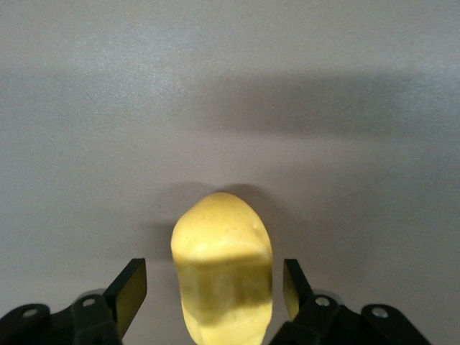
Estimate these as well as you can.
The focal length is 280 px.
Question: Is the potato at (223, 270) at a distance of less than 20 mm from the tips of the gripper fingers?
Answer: No.

